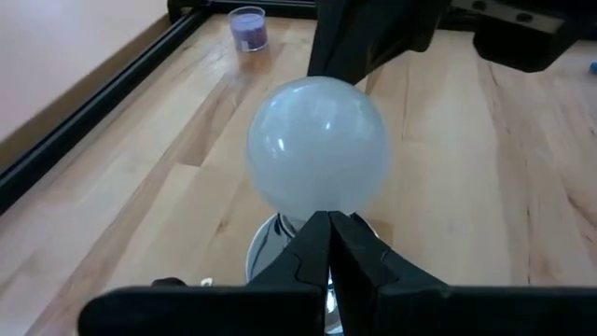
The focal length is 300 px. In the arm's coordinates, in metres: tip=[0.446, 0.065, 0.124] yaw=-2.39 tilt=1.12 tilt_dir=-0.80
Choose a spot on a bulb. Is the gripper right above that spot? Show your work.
Bulb: pixel (318, 148)
Spot straight below the gripper: (323, 329)
Offset right in the picture ≈ -0.002 m
Offset up in the picture ≈ 0.025 m
Picture right, in the arm's axes = (cos(yaw), sin(yaw)) = (cos(-2.39), sin(-2.39)) = (-0.731, -0.683)
Picture up, in the arm's axes = (-sin(yaw), cos(yaw)) = (0.683, -0.731)
Move = offset right × picture right + offset up × picture up = -0.002 × (-0.731, -0.683) + 0.025 × (0.683, -0.731) = (0.019, -0.017) m
Target = tip + move = (0.446, 0.065) + (0.019, -0.017) = (0.465, 0.048) m
Length of the move = √(0.019² + (-0.017)²) = 0.025 m
Lined up (within 0.02 m)? 0.025 ≥ 0.02, so no
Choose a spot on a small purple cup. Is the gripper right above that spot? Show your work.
Small purple cup: pixel (247, 17)
Spot straight below the gripper: (323, 329)
Offset right in the picture ≈ -0.089 m
Offset up in the picture ≈ 0.385 m
Picture right, in the arm's axes = (cos(yaw), sin(yaw)) = (cos(-2.39), sin(-2.39)) = (-0.731, -0.683)
Picture up, in the arm's axes = (-sin(yaw), cos(yaw)) = (0.683, -0.731)
Move = offset right × picture right + offset up × picture up = -0.089 × (-0.731, -0.683) + 0.385 × (0.683, -0.731) = (0.328, -0.221) m
Target = tip + move = (0.446, 0.065) + (0.328, -0.221) = (0.774, -0.156) m
Length of the move = √(0.328² + (-0.221)²) = 0.396 m
Lined up (within 0.02 m)? 0.396 ≥ 0.02, so no
